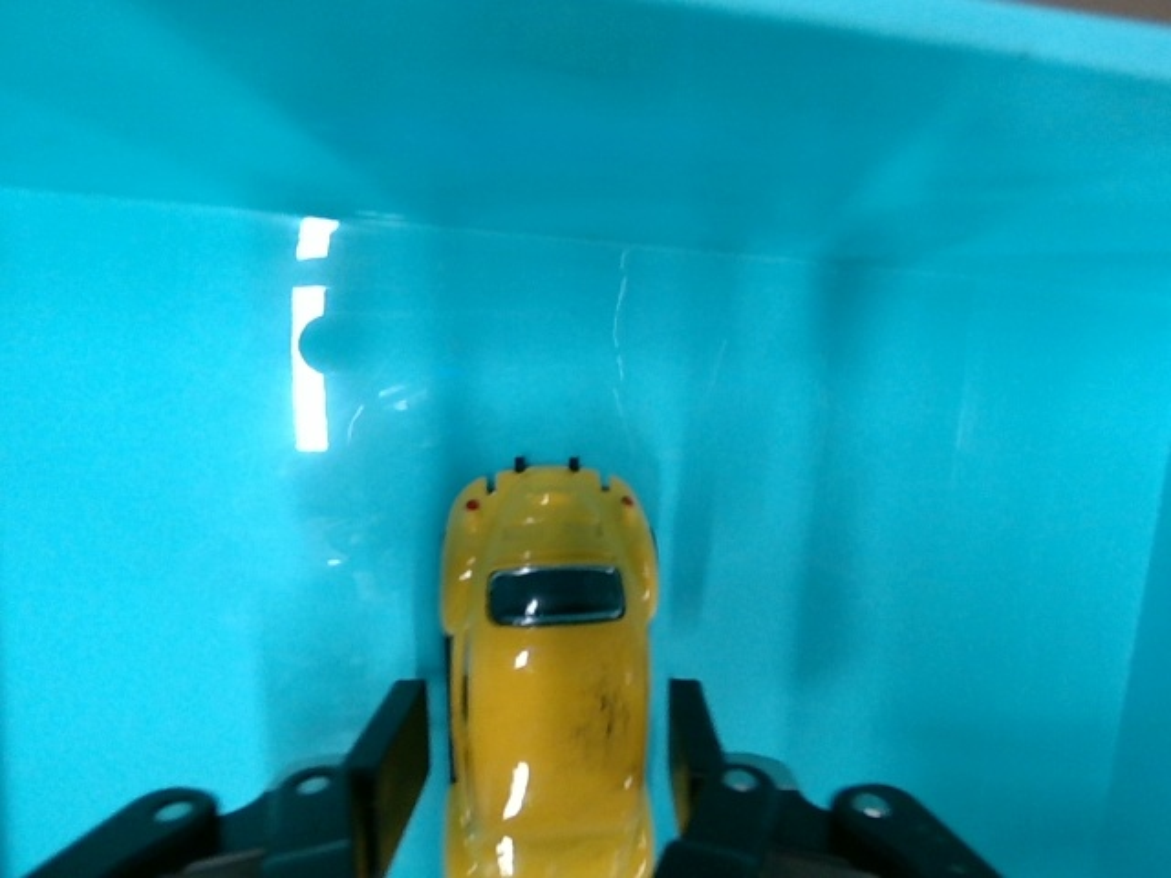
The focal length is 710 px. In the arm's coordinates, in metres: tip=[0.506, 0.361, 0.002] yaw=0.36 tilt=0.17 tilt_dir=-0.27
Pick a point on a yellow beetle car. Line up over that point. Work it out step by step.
Yellow beetle car: pixel (551, 566)
Spot straight below the gripper: (546, 714)
Offset right in the image ≈ 0.000 m
Offset up in the image ≈ 0.044 m
Image right, in the arm's axes = (cos(yaw), sin(yaw)) = (cos(0.36), sin(0.36)) = (0.936, 0.352)
Image up, in the arm's axes = (-sin(yaw), cos(yaw)) = (-0.352, 0.936)
Move = offset right * image right + offset up * image up = 0.000 * (0.936, 0.352) + 0.044 * (-0.352, 0.936) = (-0.015, 0.041) m
Goal = tip + move = (0.506, 0.361) + (-0.015, 0.041) = (0.491, 0.402) m
Distance to move = sqrt((-0.015)^2 + 0.041^2) = 0.044 m
Lined up already (within 0.02 m)? 0.044 >= 0.02, so no
